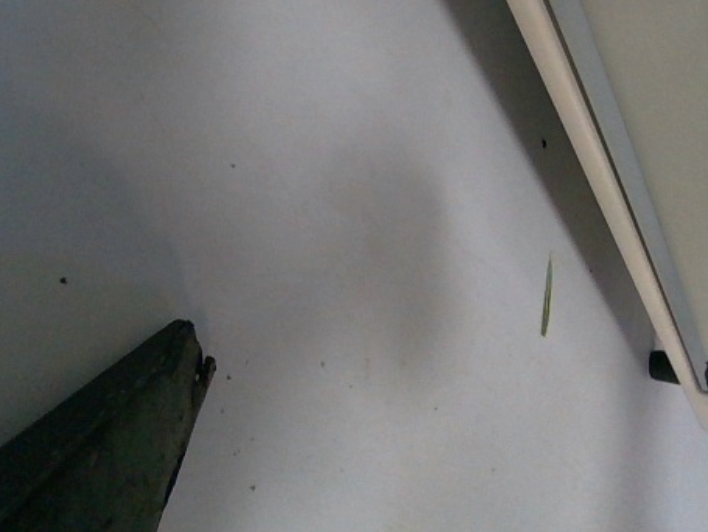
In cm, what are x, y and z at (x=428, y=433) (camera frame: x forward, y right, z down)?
(16.7, 2.0, 4.4)

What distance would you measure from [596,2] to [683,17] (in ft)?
0.060

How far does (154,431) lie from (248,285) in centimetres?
3.6

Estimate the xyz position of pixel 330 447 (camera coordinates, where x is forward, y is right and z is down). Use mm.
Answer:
(135, -5, 39)

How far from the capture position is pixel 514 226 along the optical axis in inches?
8.09

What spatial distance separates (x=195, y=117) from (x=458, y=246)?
93mm

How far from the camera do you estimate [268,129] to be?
11.7 centimetres

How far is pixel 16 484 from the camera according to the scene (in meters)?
0.068

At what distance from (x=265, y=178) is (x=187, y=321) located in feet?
0.111

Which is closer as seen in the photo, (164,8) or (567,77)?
(164,8)

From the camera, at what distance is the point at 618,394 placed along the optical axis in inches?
11.88

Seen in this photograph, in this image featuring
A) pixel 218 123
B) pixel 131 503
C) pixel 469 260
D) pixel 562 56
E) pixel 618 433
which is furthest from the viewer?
pixel 618 433

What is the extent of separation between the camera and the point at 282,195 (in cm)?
12.1

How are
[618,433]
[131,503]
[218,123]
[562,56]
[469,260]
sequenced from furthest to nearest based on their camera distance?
[618,433]
[469,260]
[562,56]
[218,123]
[131,503]

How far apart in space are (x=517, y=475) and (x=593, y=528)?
96 mm

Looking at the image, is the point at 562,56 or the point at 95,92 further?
the point at 562,56

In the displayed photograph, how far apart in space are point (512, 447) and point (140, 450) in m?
0.155

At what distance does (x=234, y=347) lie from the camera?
113 millimetres

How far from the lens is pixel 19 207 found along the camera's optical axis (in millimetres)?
84

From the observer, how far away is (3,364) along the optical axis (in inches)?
3.31

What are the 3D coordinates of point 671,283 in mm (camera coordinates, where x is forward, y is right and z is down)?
(215, 113, 6)

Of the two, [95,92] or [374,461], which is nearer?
[95,92]

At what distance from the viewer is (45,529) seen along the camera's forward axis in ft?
0.218
